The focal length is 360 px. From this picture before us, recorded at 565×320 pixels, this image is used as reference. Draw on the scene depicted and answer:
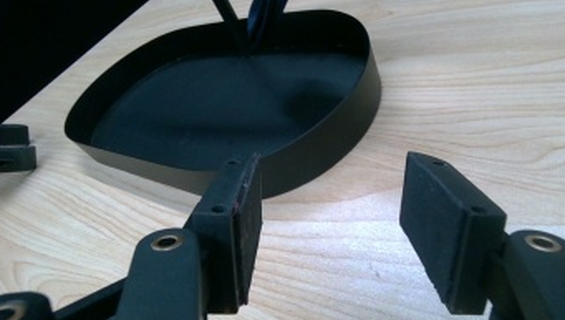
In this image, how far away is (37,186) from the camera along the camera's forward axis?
0.34 metres

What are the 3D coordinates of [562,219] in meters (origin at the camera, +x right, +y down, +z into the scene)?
(0.106, 0.023, 0.129)

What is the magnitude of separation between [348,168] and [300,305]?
0.249 ft

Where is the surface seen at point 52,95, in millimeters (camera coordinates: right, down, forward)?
(-315, -89, 512)

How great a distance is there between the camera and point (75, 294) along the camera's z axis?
217mm

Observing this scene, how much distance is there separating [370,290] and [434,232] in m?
0.07

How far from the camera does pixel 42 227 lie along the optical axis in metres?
0.28

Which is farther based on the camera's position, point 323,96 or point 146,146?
point 146,146

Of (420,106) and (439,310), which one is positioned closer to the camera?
(439,310)

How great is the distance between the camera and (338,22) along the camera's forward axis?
0.25 metres

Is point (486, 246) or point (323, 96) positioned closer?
point (486, 246)

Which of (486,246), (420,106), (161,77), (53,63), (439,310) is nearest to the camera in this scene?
(486,246)

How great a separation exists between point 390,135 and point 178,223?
135 millimetres

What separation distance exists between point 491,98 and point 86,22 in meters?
1.08

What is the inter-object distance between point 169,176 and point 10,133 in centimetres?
28.5

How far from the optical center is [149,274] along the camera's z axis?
0.198ft

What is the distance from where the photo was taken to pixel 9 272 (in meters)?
0.26

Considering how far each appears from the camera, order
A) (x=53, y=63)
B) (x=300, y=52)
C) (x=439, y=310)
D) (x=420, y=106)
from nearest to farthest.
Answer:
(x=439, y=310) < (x=420, y=106) < (x=300, y=52) < (x=53, y=63)

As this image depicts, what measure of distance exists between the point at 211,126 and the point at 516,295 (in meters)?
0.24

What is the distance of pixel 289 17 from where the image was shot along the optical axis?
0.928 ft

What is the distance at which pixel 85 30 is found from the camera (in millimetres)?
994

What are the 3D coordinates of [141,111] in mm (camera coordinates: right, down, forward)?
(-132, -45, 347)

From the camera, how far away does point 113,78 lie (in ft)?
1.26
